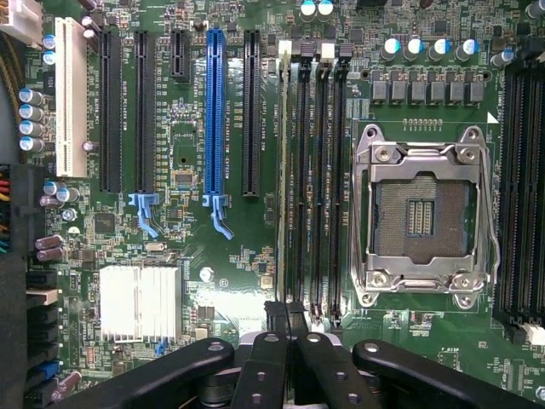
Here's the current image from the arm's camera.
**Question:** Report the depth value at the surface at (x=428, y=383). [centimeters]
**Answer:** 8.3 cm

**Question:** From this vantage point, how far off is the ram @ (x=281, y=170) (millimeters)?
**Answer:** 190 mm

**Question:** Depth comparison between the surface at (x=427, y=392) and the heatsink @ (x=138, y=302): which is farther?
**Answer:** the heatsink @ (x=138, y=302)

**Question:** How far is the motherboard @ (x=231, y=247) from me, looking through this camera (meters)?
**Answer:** 0.196 m

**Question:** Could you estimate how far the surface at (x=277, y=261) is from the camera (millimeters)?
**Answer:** 194 mm

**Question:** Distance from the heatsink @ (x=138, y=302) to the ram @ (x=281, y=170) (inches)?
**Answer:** 4.3 in

